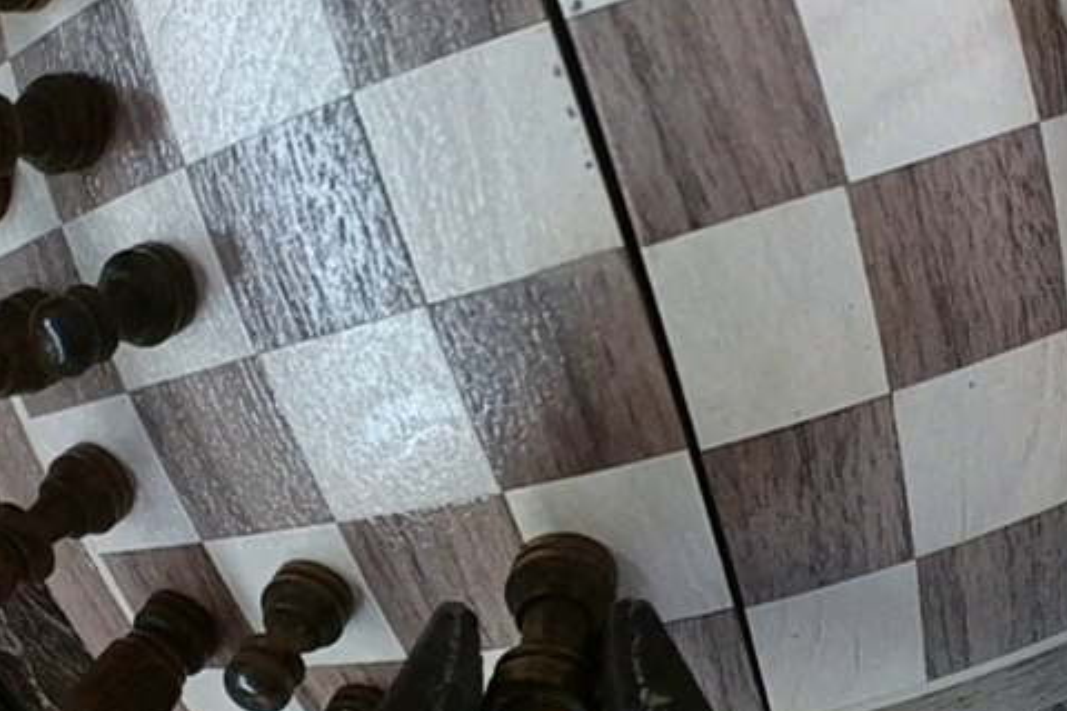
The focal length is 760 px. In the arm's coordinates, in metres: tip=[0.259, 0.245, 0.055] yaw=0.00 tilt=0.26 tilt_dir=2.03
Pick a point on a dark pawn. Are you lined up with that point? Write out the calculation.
Dark pawn: pixel (310, 603)
Spot straight below the gripper: (543, 631)
Error right in the picture ~ -0.040 m
Error up in the picture ~ -0.009 m, after correcting for the viewing angle (in raw pixels, the point is above the landing spot)
Picture right, in the arm's axes = (cos(yaw), sin(yaw)) = (cos(0.00), sin(0.00)) = (1.000, 0.000)
Picture up, in the arm's axes = (-sin(yaw), cos(yaw)) = (0.000, 1.000)
Move = error right * picture right + error up * picture up = -0.040 * (1.000, 0.000) + (-0.009) * (0.000, 1.000) = (-0.040, -0.009) m
Target = tip + move = (0.259, 0.245) + (-0.040, -0.009) = (0.219, 0.236) m
Length of the move = sqrt((-0.040)**2 + (-0.009)**2) = 0.041 m
Lined up (within 0.02 m)? 0.041 >= 0.02, so no
